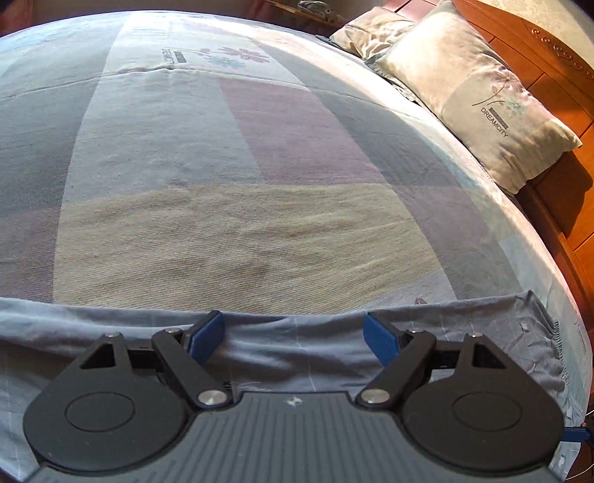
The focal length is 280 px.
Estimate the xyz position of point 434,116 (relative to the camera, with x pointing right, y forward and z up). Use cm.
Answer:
(46.6, 75.8, 44.6)

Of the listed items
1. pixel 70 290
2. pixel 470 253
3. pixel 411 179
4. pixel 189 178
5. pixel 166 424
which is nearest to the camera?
pixel 166 424

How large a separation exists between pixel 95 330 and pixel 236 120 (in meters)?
0.256

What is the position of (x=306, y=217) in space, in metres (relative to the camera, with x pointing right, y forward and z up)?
(0.010, 0.238, 0.029)

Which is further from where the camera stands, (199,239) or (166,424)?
(199,239)

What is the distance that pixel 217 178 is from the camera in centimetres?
22.2

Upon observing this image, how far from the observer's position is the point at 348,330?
18.7 centimetres

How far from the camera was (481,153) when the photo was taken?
645 mm

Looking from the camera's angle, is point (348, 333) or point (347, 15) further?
point (347, 15)

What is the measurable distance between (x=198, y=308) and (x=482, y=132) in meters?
0.847

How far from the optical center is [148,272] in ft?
0.509

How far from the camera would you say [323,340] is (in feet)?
0.573

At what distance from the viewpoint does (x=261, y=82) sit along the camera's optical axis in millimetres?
380

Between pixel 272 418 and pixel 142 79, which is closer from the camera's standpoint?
pixel 272 418

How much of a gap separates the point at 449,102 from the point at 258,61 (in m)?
0.592

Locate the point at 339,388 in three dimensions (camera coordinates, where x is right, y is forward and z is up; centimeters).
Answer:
(3.0, 16.2, -8.8)

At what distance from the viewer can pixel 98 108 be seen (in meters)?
0.216

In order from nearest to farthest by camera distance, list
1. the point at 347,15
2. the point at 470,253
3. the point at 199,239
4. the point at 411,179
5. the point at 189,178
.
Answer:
the point at 199,239 → the point at 189,178 → the point at 470,253 → the point at 411,179 → the point at 347,15

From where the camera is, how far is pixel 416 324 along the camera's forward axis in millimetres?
216

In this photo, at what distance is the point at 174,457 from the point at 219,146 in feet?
0.837

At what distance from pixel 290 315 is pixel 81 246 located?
14.8 cm

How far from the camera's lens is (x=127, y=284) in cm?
14.5

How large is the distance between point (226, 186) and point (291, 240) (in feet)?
0.230
